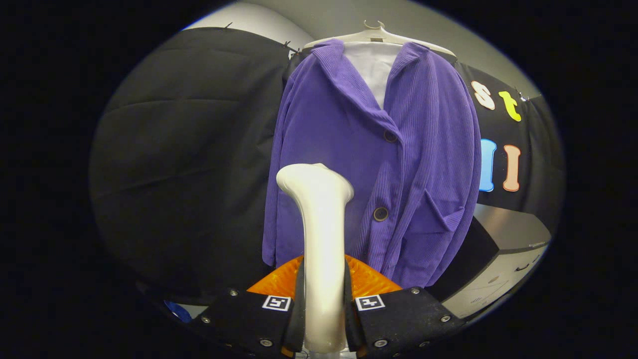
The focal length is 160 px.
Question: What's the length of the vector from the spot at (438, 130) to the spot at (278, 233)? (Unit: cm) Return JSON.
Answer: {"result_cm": 36.0}

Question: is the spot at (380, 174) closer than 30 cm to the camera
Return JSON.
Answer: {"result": true}

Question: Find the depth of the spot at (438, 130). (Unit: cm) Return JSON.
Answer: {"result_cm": 18.2}

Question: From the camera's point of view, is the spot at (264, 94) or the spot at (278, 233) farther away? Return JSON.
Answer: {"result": "spot at (264, 94)"}

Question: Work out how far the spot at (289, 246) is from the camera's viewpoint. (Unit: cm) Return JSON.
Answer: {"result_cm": 30.6}

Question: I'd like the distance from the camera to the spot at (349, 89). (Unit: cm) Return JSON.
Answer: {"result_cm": 20.0}

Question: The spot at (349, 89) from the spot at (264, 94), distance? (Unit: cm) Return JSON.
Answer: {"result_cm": 77.7}

